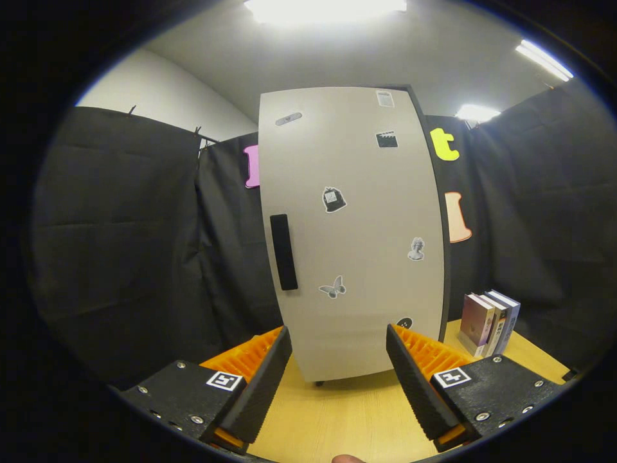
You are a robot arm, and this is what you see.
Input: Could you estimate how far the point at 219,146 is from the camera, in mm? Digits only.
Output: 1241
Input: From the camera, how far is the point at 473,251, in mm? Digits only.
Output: 917
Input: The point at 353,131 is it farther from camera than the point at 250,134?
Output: no
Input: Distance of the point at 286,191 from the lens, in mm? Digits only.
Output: 354
